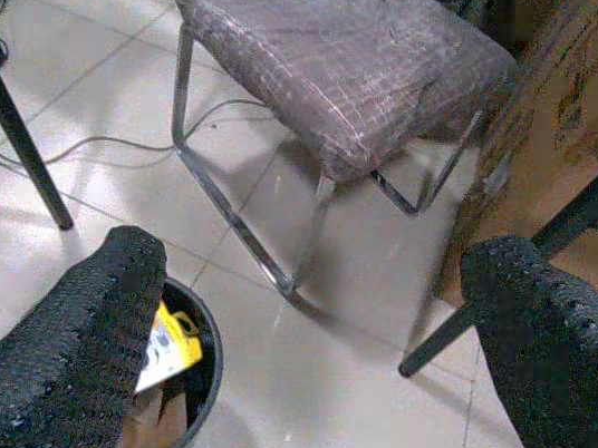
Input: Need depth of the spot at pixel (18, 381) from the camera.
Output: approx. 55 millimeters
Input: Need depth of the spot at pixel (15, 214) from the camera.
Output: approx. 907 millimeters
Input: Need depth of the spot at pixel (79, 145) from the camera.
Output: approx. 1034 millimeters
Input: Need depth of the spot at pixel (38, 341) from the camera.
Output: approx. 60 millimeters
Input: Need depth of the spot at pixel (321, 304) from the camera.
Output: approx. 912 millimeters
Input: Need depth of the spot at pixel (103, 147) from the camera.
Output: approx. 1043 millimeters
